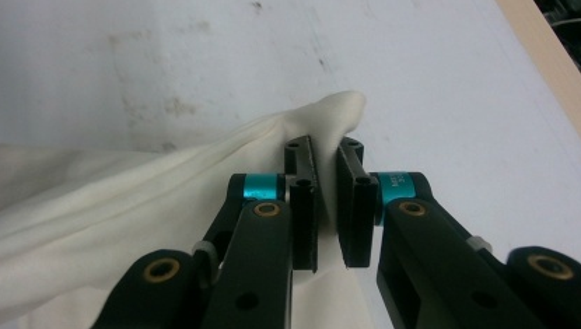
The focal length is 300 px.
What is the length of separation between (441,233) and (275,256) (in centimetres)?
3.6

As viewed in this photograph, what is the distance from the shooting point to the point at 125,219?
0.172 metres

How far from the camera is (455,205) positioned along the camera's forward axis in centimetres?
23.0

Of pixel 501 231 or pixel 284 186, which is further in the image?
pixel 501 231

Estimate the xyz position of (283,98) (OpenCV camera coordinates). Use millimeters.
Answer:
(-5, -50, 230)

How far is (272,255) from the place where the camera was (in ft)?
0.199

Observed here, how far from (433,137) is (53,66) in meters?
0.286

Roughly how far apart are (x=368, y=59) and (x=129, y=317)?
0.255m

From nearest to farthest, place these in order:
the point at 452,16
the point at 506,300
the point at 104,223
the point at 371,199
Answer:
the point at 506,300 → the point at 371,199 → the point at 104,223 → the point at 452,16

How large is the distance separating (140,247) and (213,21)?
180 mm

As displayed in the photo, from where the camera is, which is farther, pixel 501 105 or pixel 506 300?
pixel 501 105

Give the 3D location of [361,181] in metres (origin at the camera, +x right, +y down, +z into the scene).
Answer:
(0.020, 0.005, 0.086)

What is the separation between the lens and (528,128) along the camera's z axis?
263mm

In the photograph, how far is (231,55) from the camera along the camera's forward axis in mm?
236

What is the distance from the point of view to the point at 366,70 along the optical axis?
0.826 feet

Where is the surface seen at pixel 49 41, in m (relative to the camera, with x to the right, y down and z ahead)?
(-0.173, -0.089, 0.217)

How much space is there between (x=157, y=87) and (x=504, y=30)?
0.320 metres

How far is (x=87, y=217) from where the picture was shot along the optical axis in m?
0.170

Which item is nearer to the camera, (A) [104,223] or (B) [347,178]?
(B) [347,178]

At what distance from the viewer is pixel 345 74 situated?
24.7 centimetres

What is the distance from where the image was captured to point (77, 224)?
6.64 inches

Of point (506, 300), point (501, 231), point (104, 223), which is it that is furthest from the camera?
point (501, 231)

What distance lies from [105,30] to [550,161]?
1.234 ft
